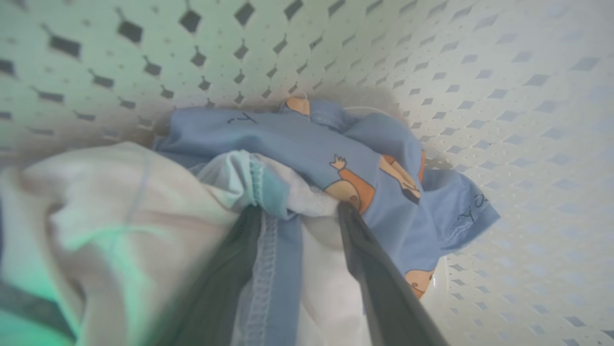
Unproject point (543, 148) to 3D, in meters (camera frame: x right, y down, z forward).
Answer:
(0.115, -0.018, 0.109)

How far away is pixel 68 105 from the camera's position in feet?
0.234

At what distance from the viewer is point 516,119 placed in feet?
0.360

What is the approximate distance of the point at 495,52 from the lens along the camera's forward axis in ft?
0.317

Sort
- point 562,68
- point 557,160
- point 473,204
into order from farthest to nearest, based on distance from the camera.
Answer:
point 473,204 → point 557,160 → point 562,68

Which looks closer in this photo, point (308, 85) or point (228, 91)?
point (228, 91)

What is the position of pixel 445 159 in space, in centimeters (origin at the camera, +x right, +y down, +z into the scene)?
(9.2, -1.7, 15.4)

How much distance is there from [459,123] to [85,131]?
0.177 metres

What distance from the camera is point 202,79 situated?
9.0cm

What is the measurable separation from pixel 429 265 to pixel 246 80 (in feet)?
0.462

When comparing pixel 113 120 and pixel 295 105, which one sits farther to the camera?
pixel 295 105

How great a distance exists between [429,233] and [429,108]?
2.90 inches

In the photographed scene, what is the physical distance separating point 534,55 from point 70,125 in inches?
7.01

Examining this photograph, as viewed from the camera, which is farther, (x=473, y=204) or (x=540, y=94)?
(x=473, y=204)

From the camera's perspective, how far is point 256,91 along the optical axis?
0.371 ft

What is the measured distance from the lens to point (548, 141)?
4.15 inches

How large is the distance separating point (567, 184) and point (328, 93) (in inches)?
5.13

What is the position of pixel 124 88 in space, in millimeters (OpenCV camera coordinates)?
(-61, -33, 78)

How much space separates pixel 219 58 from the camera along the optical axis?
0.084 metres

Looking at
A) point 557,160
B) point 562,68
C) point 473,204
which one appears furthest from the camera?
point 473,204

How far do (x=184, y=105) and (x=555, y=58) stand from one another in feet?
0.496

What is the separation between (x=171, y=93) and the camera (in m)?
0.090

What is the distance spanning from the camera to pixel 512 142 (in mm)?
118
